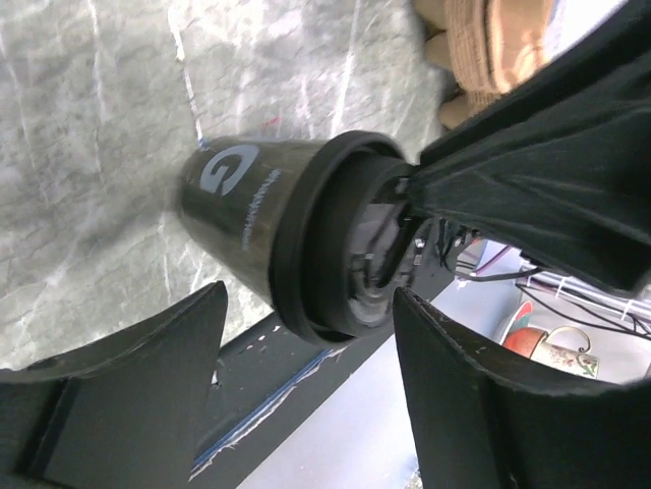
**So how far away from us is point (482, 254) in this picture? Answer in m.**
approximately 0.575 m

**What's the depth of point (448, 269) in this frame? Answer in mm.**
approximately 485 mm

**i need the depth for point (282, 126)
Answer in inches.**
approximately 9.5 in

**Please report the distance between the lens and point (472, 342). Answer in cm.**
approximately 9.1 cm

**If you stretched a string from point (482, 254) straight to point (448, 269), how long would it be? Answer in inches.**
approximately 4.7 in

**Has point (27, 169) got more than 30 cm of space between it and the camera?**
no

